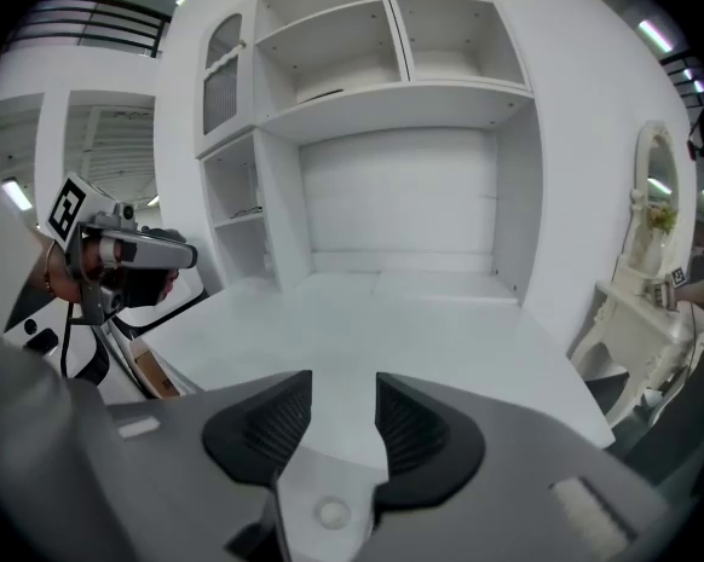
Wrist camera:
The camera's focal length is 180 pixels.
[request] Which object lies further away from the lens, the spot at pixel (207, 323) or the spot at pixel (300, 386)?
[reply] spot at pixel (207, 323)
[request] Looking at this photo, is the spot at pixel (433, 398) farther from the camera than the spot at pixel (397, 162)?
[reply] Nope
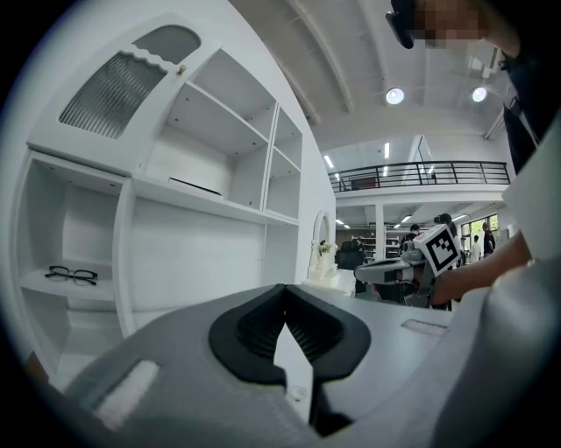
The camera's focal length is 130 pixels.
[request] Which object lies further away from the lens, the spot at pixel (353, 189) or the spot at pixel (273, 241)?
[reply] spot at pixel (353, 189)
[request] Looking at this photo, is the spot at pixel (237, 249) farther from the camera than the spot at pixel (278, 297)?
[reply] Yep
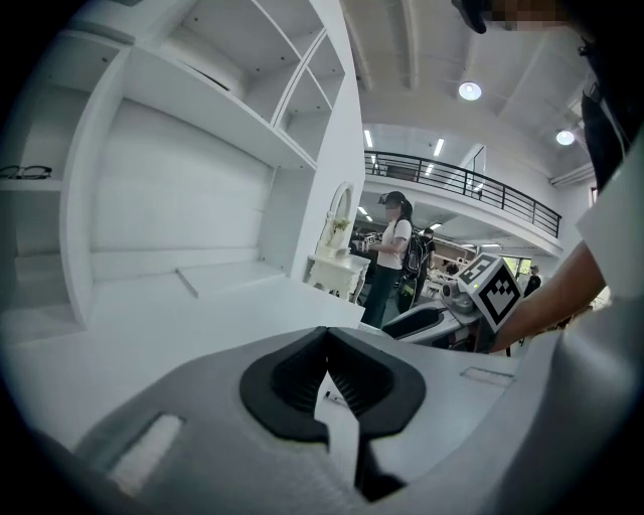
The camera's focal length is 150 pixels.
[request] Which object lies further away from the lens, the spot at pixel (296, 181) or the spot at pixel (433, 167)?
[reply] spot at pixel (433, 167)
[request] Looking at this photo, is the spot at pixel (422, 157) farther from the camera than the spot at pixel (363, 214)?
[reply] Nope
